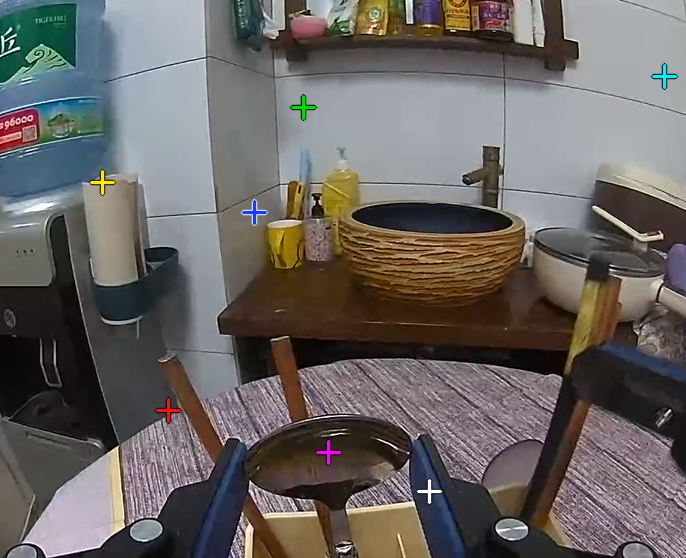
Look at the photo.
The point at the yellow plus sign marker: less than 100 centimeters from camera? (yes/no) yes
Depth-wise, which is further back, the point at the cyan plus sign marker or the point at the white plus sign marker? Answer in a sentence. The point at the cyan plus sign marker is the more distant one.
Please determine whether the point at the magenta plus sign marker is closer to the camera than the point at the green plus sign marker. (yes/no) yes
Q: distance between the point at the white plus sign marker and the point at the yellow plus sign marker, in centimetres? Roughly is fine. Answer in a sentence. I'd say 64 centimeters.
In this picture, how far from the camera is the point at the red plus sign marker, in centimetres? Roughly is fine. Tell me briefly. About 91 centimeters.
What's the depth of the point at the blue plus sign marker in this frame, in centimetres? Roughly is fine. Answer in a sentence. The depth is 98 centimeters.
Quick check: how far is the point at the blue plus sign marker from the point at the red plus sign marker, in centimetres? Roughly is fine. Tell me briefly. 49 centimeters or so.
